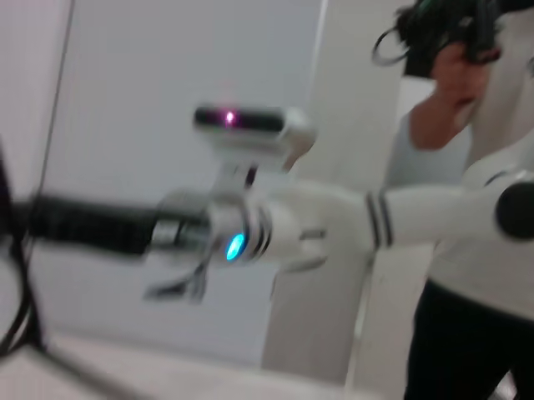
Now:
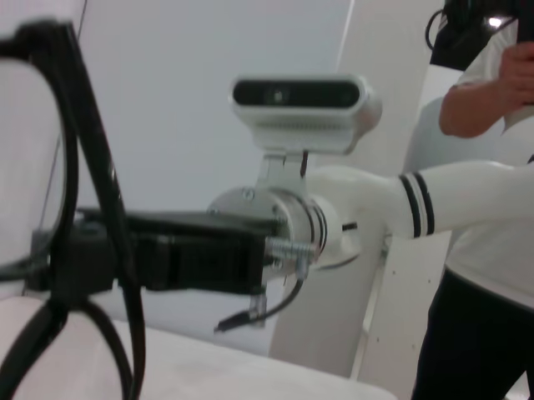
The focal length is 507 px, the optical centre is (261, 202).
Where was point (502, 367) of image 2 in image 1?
[485, 368]
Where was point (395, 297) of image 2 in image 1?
[384, 303]
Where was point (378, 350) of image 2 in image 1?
[370, 356]
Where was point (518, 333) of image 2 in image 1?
[498, 335]
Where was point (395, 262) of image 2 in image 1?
[383, 269]
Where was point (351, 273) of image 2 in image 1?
[340, 282]
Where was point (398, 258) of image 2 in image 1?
[385, 265]
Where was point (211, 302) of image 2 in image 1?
[202, 318]
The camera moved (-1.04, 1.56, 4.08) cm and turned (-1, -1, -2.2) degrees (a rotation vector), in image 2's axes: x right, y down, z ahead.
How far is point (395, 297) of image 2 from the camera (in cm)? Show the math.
Match in image 1: (384, 303)
Lens distortion: small
Corrected for the turn = (384, 303) rotated by (1, 1, 2.2) degrees = (389, 299)
Disparity in x = 389 - 395 = -6 px, too small to triangulate
Depth by eye: about 177.1 cm
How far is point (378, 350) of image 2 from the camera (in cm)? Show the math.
Match in image 1: (370, 356)
Lens distortion: small
Corrected for the turn = (370, 356) rotated by (1, 1, 2.2) degrees = (373, 351)
Disparity in x = 373 - 378 = -5 px, too small to triangulate
Depth by eye: about 177.4 cm
